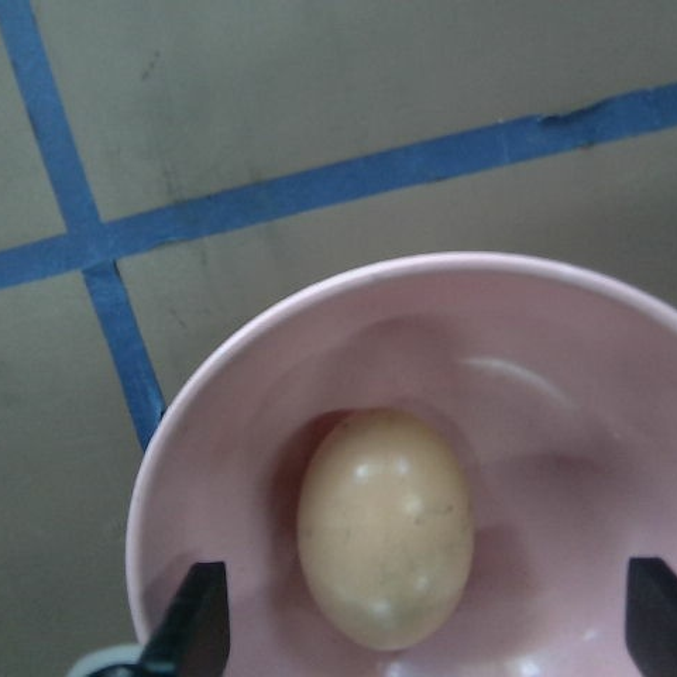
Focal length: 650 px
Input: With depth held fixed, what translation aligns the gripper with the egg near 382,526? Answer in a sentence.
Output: In the wrist camera view, aligning the jaws with the egg near 382,526 takes a move of 10 mm left and 16 mm up.
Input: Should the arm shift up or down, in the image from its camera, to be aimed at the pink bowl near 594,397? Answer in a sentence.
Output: To point straight at the pink bowl near 594,397, the robot's hand shifts in its camera picture up.
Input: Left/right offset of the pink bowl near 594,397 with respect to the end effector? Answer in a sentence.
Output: The arm's lateral step to align the jaws with the pink bowl near 594,397 is 40 mm right.
